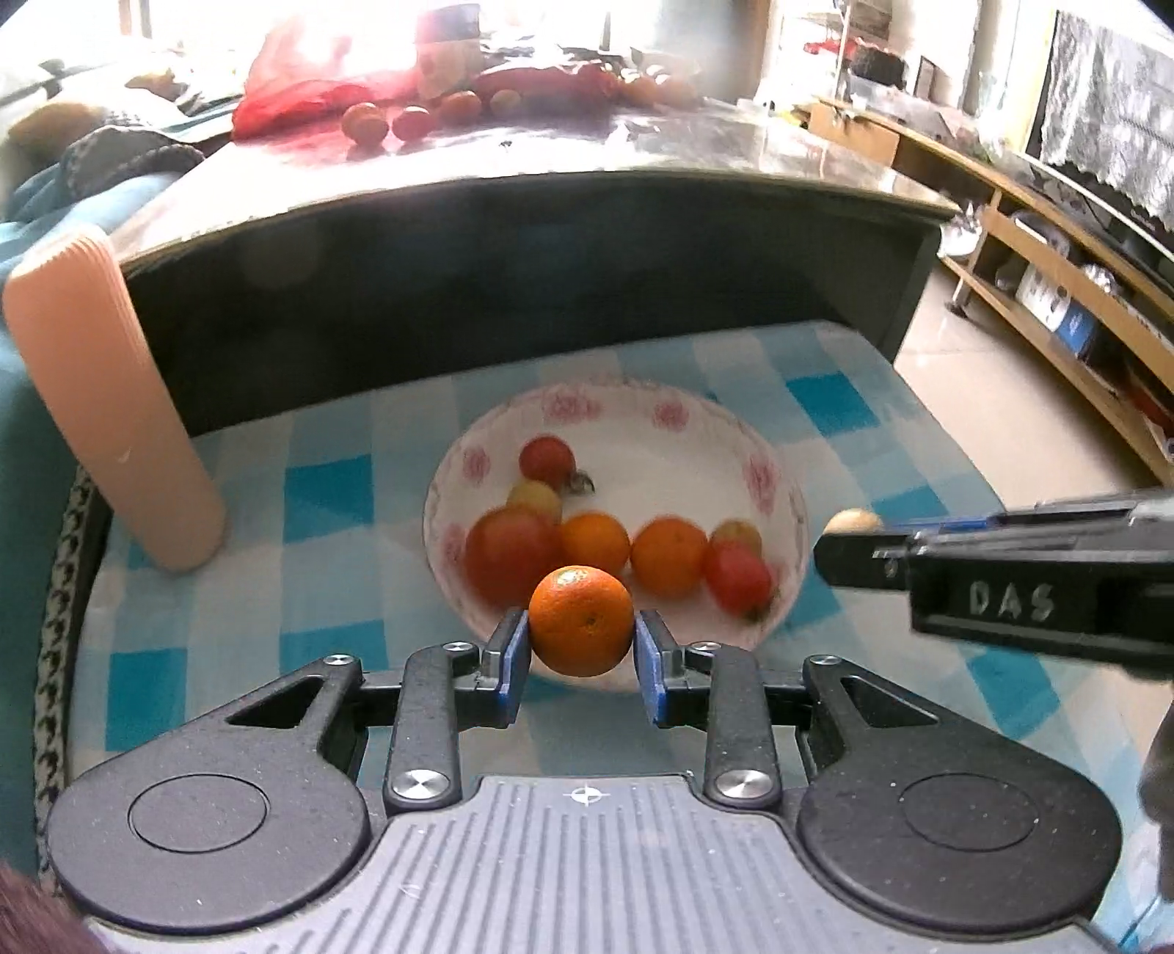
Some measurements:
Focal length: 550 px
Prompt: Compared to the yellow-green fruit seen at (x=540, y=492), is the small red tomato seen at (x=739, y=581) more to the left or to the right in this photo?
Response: Right

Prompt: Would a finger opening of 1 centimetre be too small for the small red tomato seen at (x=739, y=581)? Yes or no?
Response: Yes

